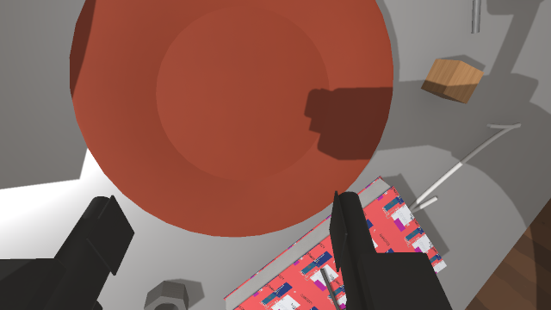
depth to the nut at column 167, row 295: 28.6 centimeters
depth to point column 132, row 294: 29.9 centimeters
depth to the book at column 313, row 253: 29.9 centimeters
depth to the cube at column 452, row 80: 25.2 centimeters
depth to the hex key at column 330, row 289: 31.8 centimeters
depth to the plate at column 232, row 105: 24.6 centimeters
